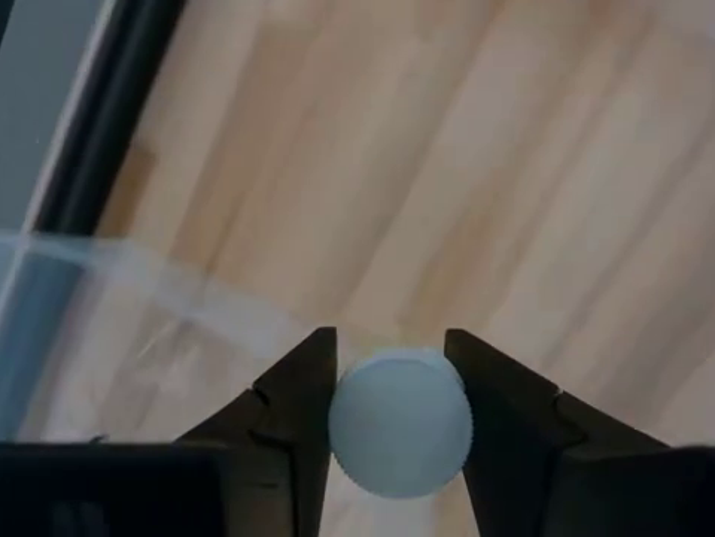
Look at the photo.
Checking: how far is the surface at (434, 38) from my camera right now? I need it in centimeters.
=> Roughly 19.2 centimeters from the viewpoint.
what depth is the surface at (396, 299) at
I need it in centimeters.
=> The depth is 20.9 centimeters.
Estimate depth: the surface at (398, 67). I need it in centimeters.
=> 19.6 centimeters.
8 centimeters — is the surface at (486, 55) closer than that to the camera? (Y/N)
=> N.
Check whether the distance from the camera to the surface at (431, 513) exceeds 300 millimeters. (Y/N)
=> N.
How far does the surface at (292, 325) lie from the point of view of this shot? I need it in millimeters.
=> Approximately 219 millimeters.
